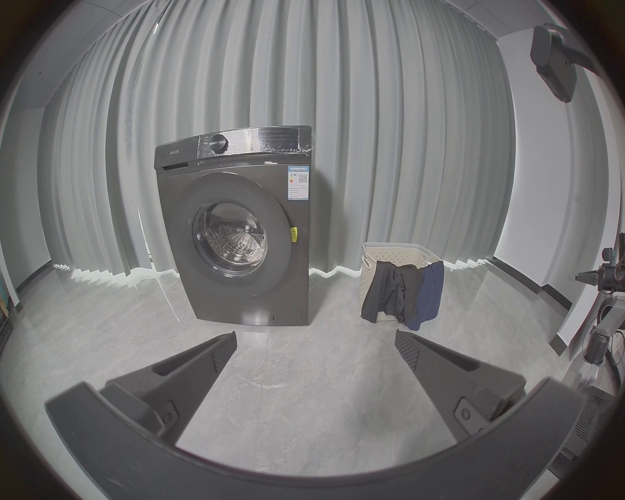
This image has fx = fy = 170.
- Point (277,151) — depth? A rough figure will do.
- 18 inches
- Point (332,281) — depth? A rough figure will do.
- 46 inches
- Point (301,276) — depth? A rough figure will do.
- 26 inches
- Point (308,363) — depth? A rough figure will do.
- 24 inches
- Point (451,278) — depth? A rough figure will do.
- 46 inches
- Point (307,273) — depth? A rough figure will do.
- 26 inches
